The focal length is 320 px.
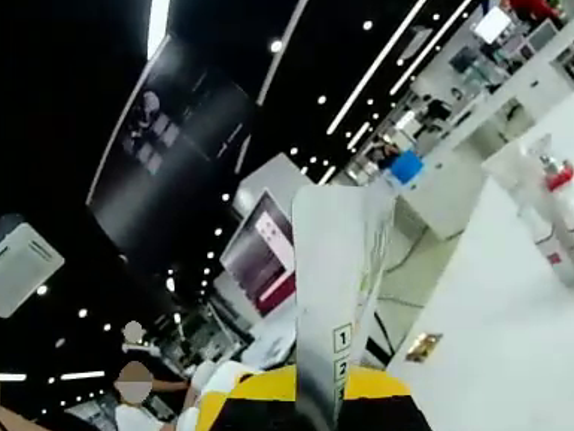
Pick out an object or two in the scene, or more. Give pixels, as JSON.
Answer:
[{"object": "pale flat sachet", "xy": [336, 278]}]

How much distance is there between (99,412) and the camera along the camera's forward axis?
4.336m

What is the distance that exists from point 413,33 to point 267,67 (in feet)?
11.079

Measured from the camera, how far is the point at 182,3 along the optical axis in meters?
1.876

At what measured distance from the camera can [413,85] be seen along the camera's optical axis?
4.900 m

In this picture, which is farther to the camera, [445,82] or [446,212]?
[445,82]

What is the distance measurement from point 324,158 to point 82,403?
659.9 centimetres

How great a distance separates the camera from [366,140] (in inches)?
206.96

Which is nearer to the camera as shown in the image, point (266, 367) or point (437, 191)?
point (266, 367)

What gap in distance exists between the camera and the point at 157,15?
4.766 feet

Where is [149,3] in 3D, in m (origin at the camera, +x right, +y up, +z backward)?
(-0.813, 1.207, -1.382)

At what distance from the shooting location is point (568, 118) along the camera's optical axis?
22.53 inches

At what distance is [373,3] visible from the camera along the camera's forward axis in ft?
11.025

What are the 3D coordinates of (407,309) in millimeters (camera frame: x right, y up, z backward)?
(1013, -795, -2449)

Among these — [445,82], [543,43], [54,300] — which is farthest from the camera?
[445,82]

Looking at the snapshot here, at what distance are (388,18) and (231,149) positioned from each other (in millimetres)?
4520

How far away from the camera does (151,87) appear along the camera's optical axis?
0.693m

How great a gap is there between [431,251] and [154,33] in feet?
10.364
